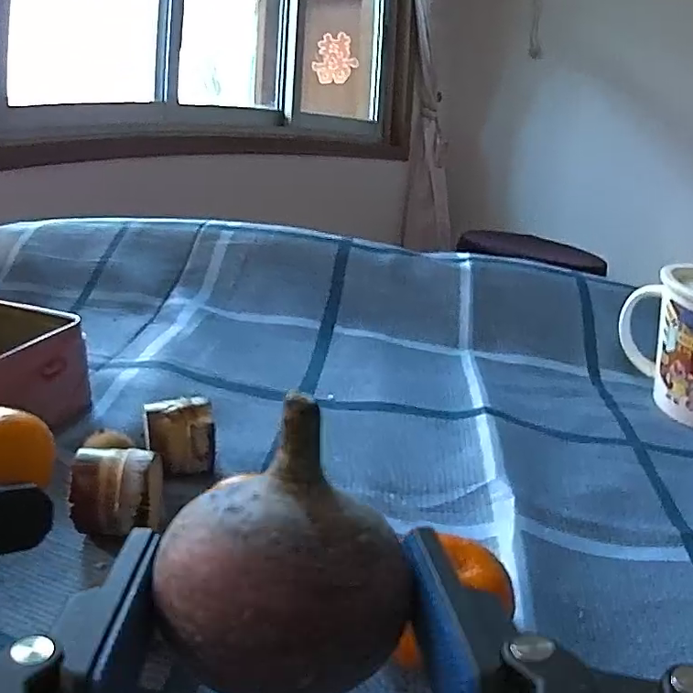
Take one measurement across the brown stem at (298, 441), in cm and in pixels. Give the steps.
Real span ~ 1.7 cm
Opposite edges: (298, 393), (298, 484)
Span in the image = 484 - 393 = 91 px
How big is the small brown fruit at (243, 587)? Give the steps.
Real span ~ 4.4 cm
Opposite edges: (165, 635), (371, 510)
Span in the image = sqrt((371 - 165)**2 + (635 - 510)**2) = 241 px
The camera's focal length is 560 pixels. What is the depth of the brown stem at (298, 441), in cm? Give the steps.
Depth = focal length * real span / span in the image = 560 * 1.7 / 91 = 10.5 cm
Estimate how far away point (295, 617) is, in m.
0.086
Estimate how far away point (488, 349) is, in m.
0.397
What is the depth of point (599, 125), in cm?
191.6
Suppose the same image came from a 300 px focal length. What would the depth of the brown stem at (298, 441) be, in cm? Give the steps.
Depth = focal length * real span / span in the image = 300 * 1.7 / 91 = 5.6 cm
